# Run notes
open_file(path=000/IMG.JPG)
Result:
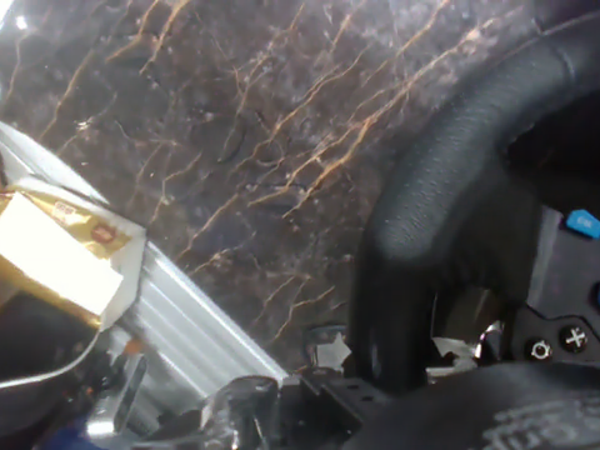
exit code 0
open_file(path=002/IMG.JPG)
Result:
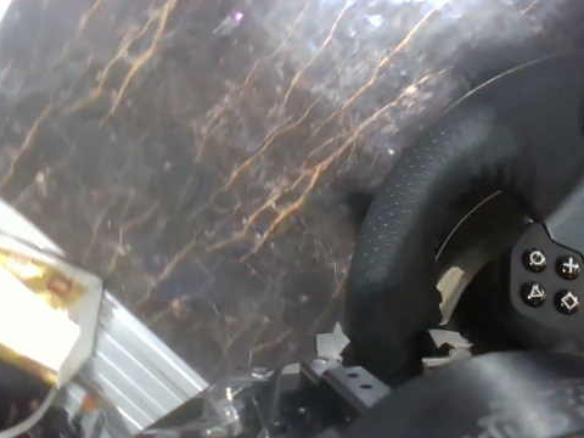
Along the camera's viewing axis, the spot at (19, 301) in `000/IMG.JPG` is 21 inches out.
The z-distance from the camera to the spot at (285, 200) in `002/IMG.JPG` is 16 inches.
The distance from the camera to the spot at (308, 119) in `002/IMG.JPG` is 15 inches.
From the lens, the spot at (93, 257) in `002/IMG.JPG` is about 18 inches away.
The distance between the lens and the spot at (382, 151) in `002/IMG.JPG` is 15 inches.
